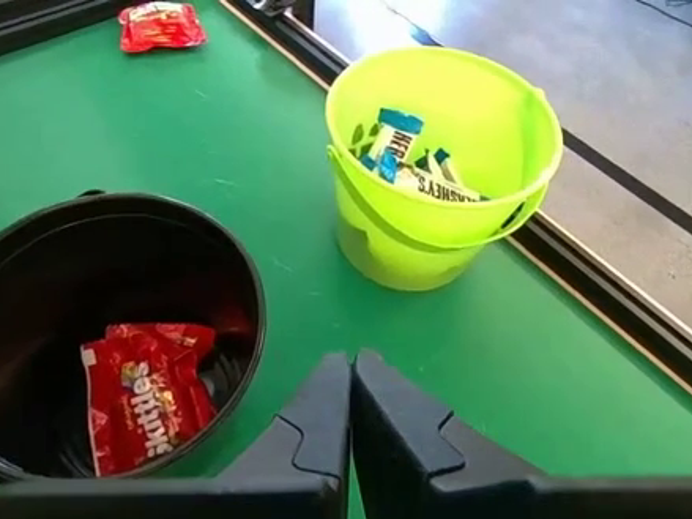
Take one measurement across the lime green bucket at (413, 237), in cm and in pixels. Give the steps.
Real size ≈ 15.9 cm
Edge pixels: (435, 48), (460, 274)
Size in pixels = sqrt((460 - 435)^2 + (274 - 48)^2) = 227 px
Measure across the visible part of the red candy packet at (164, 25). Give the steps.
Real size ≈ 7.5 cm
Edge pixels: (123, 29), (197, 22)
Size in pixels = sqrt((197 - 123)^2 + (29 - 22)^2) = 74 px
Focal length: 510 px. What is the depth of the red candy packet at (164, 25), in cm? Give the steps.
Depth = focal length * real size / size in pixels = 510 * 7.5 / 74 = 51.7 cm
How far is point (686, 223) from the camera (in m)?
1.605
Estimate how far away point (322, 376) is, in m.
0.088
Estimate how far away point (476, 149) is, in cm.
38.7
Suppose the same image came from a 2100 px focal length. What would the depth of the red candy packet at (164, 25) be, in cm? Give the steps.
Depth = focal length * real size / size in pixels = 2100 * 7.5 / 74 = 212.8 cm
